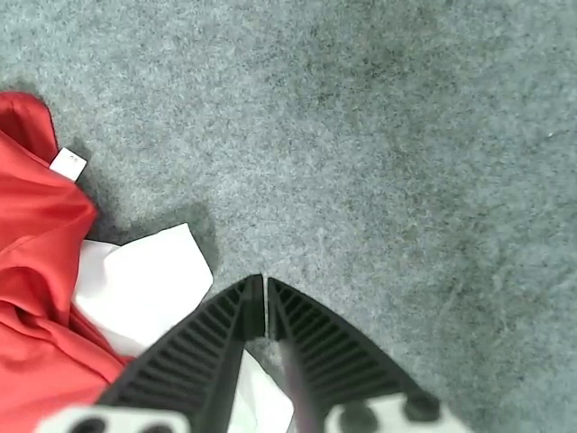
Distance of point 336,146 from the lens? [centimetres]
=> 22.4 centimetres.
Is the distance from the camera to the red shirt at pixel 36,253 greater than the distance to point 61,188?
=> No.
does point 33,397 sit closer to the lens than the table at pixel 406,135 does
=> Yes.
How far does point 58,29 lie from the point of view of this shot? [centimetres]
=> 22.5 centimetres.
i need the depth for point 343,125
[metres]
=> 0.222 metres.
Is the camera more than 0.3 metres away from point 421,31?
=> No.
